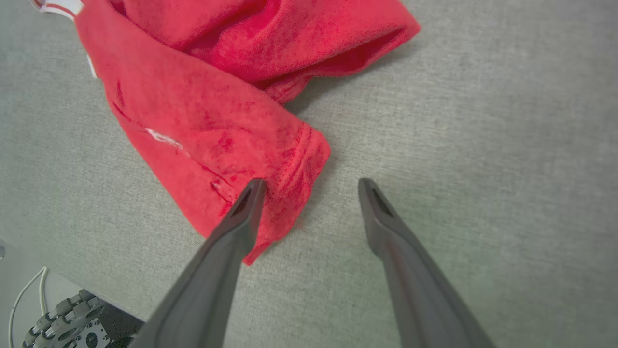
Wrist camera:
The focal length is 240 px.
Which one is deeper in the image, the surface at <171, 109> or the surface at <195, 226>? Tell me briefly.
The surface at <195, 226> is deeper.
Does the surface at <236, 82> or the surface at <269, 317> sit farther from the camera? Tell me briefly.
The surface at <269, 317>, it's more distant.
How far from the surface at <403, 30> is the surface at <139, 79> in centimeters? Tell me briefly.
Just about 12.5cm.
